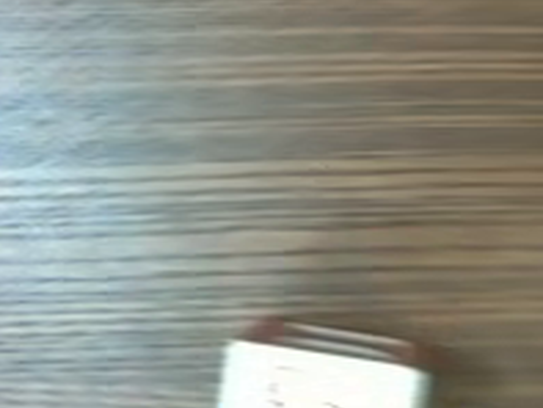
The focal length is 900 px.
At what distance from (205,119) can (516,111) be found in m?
0.060

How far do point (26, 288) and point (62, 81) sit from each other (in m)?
0.040

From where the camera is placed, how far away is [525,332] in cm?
16.6

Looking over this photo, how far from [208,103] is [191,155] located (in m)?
0.011

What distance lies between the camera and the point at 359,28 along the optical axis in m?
0.172

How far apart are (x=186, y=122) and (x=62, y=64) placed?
26mm

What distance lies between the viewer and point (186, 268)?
17.8 cm

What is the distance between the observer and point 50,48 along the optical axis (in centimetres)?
18.3

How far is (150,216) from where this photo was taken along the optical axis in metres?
0.180

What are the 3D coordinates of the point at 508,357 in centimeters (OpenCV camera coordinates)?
(4.5, 2.9, 16.7)

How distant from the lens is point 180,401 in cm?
17.9

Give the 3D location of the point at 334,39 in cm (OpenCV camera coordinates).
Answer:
(1.3, -3.2, 17.3)

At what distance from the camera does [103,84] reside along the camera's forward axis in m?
0.181

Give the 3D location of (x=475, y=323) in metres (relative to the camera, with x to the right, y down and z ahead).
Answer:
(0.039, 0.023, 0.168)

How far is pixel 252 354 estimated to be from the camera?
0.476 feet

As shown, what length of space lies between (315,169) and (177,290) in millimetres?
35

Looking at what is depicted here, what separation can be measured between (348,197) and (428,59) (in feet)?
0.100

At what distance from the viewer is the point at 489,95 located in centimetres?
16.8
